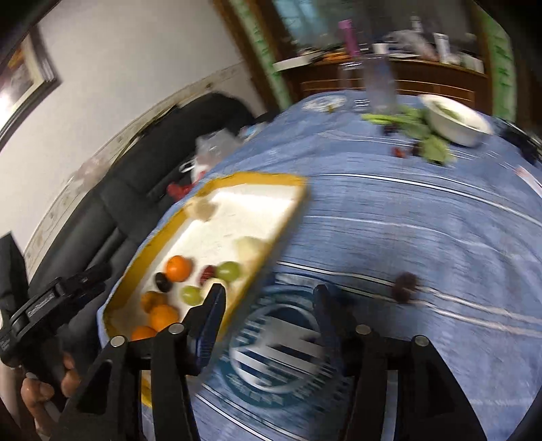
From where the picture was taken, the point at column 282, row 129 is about 450 millimetres away.
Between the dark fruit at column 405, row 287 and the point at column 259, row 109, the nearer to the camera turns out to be the dark fruit at column 405, row 287.
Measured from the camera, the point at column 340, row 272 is 193 millimetres away.
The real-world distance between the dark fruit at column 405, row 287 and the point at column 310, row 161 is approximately 244 millimetres.
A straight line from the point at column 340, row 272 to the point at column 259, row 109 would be 1707 millimetres long.
